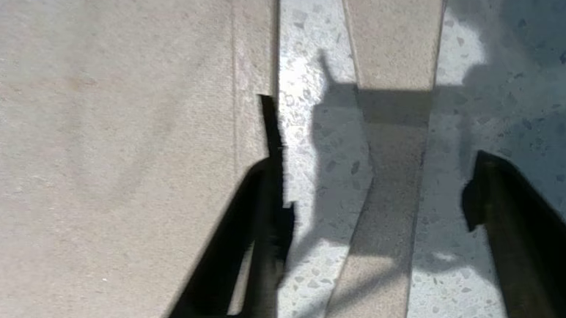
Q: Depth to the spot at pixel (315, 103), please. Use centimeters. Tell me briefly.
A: About 14.9 cm.
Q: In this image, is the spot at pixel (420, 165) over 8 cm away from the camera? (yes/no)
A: yes
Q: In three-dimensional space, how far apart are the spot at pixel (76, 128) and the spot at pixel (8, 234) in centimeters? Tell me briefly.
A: The distance is about 5.3 cm.
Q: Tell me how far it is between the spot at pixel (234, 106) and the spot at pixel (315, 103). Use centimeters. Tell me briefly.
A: About 2.6 cm, straight-line.
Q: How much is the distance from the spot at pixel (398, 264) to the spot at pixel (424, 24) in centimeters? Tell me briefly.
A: About 7.7 cm apart.
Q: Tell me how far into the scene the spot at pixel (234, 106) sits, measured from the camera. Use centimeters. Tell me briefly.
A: Somewhere near 15.5 cm.
